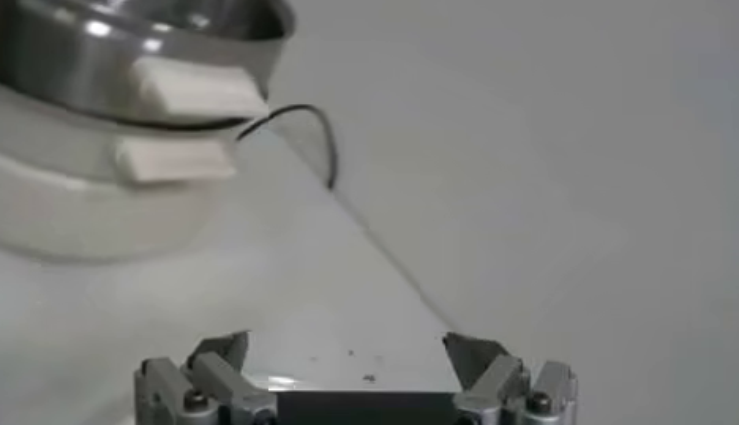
As seen in the photo, which lies farther from the camera: the point at (10,270) or the point at (395,100)?
the point at (395,100)
Let me check the distance from the point at (395,100) to the point at (621,321). Roughly is fine.
350 mm
Nearer to camera: the point at (29,206), or the point at (716,381)?
the point at (29,206)
Give the 3D distance separating the point at (716,381) and the point at (19,101). Roughly is fine.
519 mm
depth check: the point at (621,321) vs the point at (19,101), which is farther
the point at (621,321)
i need the depth for the point at (526,267)
Roughly is fine.
523 mm
